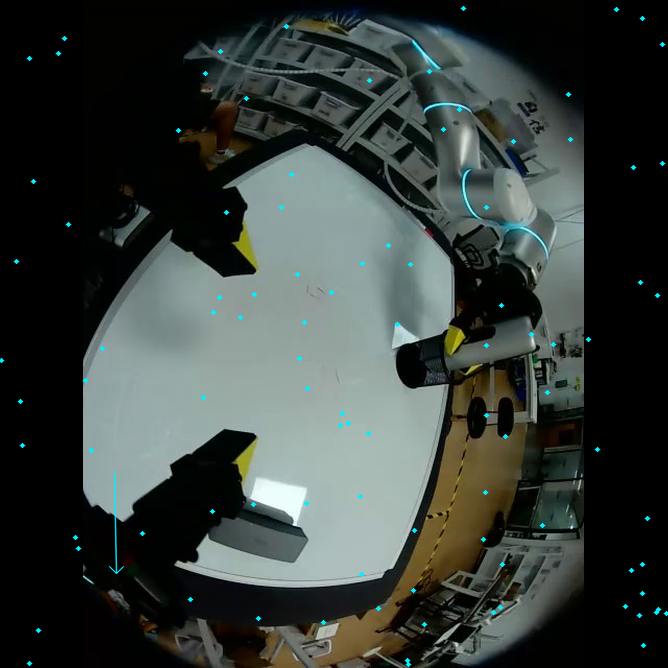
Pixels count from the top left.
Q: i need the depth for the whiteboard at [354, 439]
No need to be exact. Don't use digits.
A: twenty-nine centimetres
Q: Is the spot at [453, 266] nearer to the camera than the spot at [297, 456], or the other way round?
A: the spot at [297, 456]
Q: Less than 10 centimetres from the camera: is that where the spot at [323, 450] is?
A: no
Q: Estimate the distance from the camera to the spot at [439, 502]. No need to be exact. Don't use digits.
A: one hundred forty-six centimetres
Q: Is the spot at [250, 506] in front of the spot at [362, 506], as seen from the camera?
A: yes
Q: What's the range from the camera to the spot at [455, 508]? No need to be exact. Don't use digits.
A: one hundred fifty-eight centimetres
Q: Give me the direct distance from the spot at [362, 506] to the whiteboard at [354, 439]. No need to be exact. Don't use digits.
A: twelve centimetres
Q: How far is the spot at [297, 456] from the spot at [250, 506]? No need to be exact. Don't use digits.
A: nine centimetres
